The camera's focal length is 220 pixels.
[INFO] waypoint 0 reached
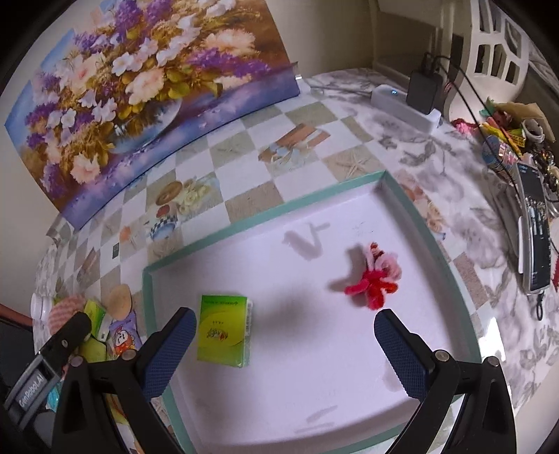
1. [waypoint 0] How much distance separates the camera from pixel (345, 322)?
17.5 cm.
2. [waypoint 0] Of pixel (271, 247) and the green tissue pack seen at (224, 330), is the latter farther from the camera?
No.
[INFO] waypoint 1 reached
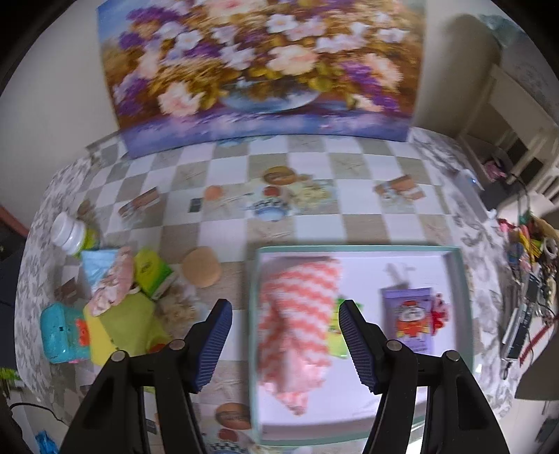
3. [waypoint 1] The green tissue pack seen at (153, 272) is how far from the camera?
23.6 cm.
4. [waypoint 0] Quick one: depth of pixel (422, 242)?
17.5 cm.
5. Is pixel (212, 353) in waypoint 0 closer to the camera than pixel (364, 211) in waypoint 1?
Yes.
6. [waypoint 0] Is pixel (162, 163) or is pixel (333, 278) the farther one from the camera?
Pixel (162, 163).
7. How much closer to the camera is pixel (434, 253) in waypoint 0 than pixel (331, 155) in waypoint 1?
17.4 cm.
